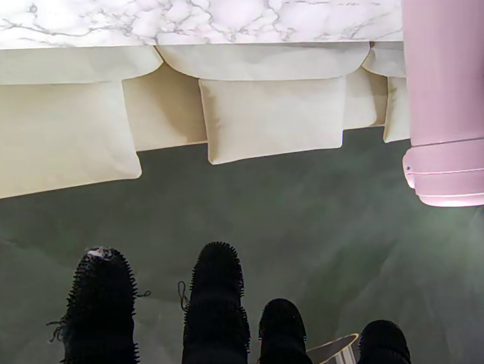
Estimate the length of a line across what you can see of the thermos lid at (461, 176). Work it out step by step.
Real size ≈ 4.7 cm
Edge pixels: (458, 141), (465, 206)
Size in pixels = √((465 - 458)² + (206 - 141)²) = 65 px
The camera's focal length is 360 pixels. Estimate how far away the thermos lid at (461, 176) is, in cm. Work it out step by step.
Distance = focal length × real size / size in pixels = 360 × 4.7 / 65 = 26.0 cm
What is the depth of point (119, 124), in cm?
54.9
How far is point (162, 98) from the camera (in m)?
0.58
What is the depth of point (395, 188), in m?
0.91
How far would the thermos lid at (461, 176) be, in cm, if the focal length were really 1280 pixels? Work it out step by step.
Distance = focal length × real size / size in pixels = 1280 × 4.7 / 65 = 92.6 cm
